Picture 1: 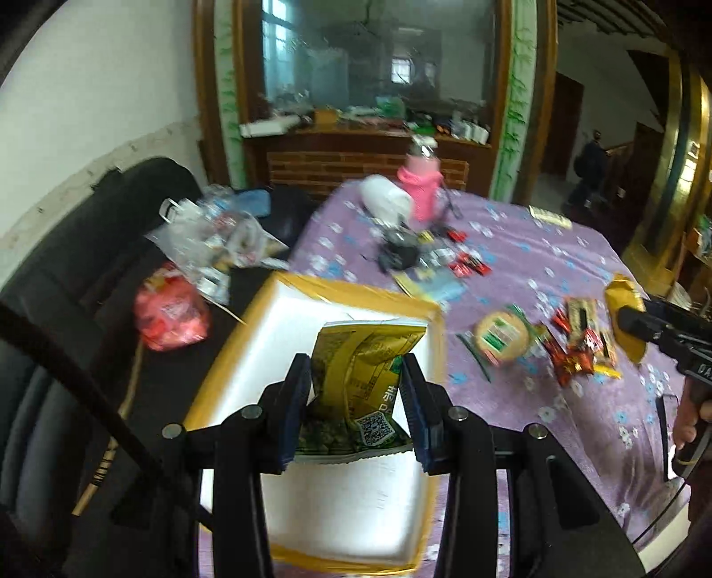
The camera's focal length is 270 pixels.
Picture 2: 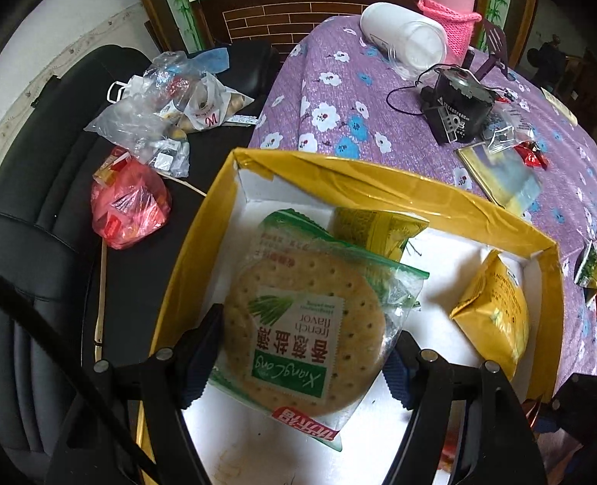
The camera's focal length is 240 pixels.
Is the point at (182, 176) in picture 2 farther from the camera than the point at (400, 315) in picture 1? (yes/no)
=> Yes.
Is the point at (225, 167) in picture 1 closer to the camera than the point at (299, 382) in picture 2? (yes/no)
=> No.
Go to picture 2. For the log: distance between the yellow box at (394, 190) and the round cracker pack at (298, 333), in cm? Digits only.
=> 8.5
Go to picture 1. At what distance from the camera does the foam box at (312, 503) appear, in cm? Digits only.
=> 19.9
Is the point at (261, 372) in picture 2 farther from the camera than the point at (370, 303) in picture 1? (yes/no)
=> No.
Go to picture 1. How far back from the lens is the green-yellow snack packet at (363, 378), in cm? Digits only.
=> 10.1
